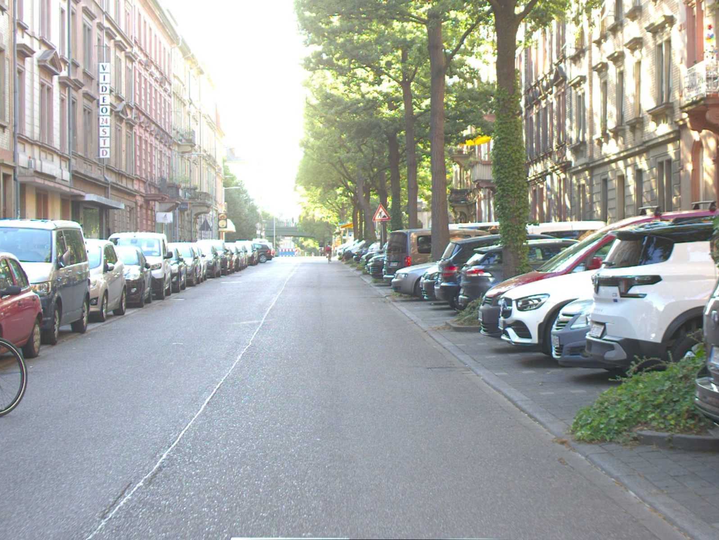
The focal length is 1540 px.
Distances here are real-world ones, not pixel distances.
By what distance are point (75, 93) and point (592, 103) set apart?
1995 centimetres

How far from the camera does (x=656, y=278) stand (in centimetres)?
1356

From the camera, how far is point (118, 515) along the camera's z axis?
28.8 feet

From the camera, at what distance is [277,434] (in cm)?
1238

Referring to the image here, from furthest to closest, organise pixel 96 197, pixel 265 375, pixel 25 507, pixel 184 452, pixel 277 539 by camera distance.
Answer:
pixel 96 197
pixel 265 375
pixel 184 452
pixel 25 507
pixel 277 539

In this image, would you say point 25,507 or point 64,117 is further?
point 64,117

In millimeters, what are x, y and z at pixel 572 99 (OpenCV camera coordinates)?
(8974, -7130, 64924)

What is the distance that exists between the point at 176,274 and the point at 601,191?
851 inches

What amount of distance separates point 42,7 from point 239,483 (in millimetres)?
44469

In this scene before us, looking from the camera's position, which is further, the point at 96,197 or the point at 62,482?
the point at 96,197

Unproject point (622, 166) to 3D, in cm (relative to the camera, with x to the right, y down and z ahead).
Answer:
(928, -362, 5422)

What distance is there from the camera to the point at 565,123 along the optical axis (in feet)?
223

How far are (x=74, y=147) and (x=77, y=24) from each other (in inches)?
198

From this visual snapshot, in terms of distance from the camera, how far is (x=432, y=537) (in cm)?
803

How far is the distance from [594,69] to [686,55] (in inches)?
590

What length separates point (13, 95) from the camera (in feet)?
155

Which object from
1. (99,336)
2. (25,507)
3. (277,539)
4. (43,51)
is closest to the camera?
(277,539)

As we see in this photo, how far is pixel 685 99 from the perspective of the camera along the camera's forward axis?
4472cm

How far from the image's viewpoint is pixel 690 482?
971cm

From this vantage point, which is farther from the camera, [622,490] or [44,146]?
[44,146]

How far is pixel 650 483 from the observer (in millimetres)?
9759

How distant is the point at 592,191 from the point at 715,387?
167 ft

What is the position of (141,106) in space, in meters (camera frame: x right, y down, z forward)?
(-11.17, -8.31, 79.03)
